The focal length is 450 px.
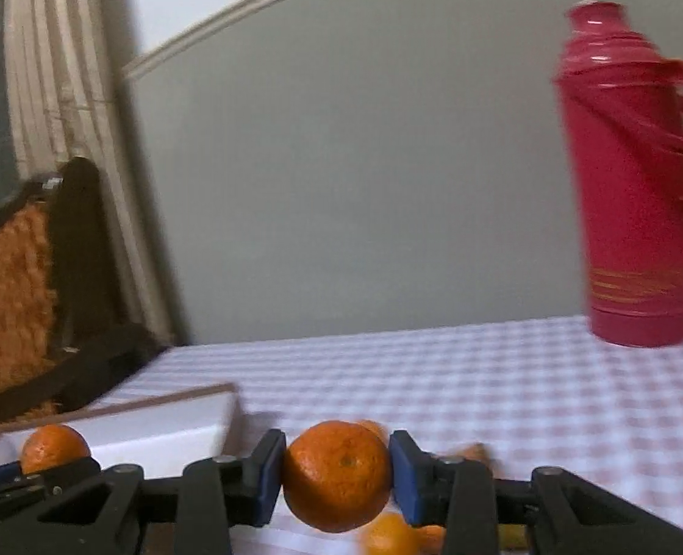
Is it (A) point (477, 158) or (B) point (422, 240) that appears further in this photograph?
(B) point (422, 240)

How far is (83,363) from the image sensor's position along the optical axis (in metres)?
0.64

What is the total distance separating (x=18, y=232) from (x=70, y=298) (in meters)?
0.22

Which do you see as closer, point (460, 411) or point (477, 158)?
point (460, 411)

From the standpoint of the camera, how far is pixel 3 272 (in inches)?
30.28

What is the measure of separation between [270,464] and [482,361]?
39.5cm

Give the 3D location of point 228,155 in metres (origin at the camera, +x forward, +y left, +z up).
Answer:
(0.712, 0.183, 0.203)

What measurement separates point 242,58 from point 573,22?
491 millimetres

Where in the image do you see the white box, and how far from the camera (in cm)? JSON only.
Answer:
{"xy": [166, 428], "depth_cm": 43.2}

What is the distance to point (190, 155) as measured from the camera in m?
0.74

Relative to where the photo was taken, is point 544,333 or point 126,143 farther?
point 126,143

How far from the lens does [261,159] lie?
689mm

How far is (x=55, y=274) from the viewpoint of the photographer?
27.06 inches

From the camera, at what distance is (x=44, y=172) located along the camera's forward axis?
786mm

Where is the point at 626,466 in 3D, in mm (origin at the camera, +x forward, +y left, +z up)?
(237, -189, -118)

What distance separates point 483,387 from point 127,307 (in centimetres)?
67.2

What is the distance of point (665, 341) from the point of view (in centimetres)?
37.6

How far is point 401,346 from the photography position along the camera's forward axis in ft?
1.86

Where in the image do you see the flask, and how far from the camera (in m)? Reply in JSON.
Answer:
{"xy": [641, 181], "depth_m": 0.360}
